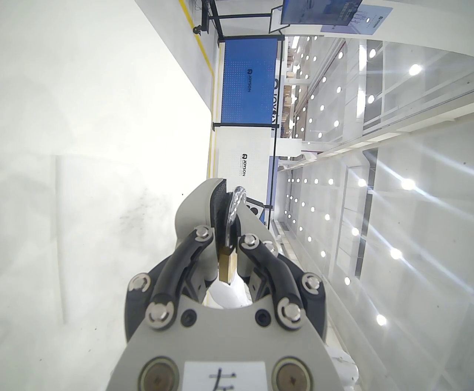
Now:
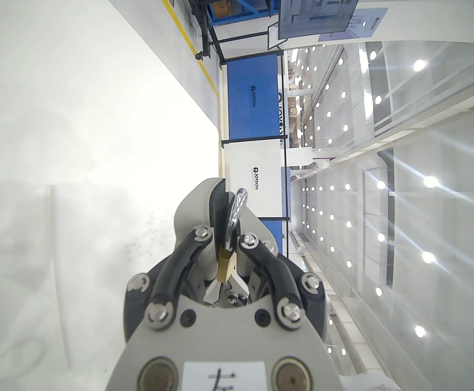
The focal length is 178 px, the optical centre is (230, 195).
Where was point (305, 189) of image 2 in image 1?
[290, 179]
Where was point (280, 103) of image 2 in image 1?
[275, 91]
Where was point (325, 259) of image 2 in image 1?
[302, 247]
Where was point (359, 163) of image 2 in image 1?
[344, 160]
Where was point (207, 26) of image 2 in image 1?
[209, 0]
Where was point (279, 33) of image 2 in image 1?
[282, 18]
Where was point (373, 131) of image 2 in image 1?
[361, 130]
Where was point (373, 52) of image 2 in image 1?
[373, 50]
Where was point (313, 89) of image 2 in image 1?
[310, 79]
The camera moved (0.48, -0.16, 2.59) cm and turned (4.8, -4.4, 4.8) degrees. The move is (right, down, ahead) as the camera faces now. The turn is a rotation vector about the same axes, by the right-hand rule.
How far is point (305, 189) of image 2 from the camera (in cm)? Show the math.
Match in image 1: (290, 179)
Lens distortion: small
Corrected for the turn = (290, 179) rotated by (-4.8, 4.4, -4.8) degrees = (304, 188)
Shift in x = 304 - 305 = -1 px, too small to triangulate
Estimated depth ≈ 673.6 cm
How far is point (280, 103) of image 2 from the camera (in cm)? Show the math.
Match in image 1: (275, 91)
Lens distortion: small
Corrected for the turn = (275, 91) rotated by (-4.8, 4.4, -4.8) degrees = (279, 104)
Shift in x = 279 - 280 = -1 px, too small to triangulate
Estimated depth ≈ 275.4 cm
